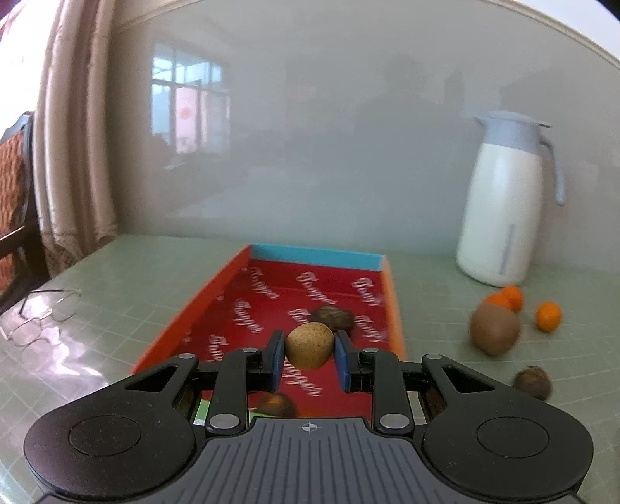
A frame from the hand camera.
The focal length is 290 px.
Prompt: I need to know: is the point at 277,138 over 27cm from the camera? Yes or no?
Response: Yes.

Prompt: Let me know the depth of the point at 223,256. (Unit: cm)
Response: About 46.3cm.

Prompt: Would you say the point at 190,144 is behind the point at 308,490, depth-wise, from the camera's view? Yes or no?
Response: Yes.

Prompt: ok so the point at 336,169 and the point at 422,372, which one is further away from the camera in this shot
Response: The point at 336,169.

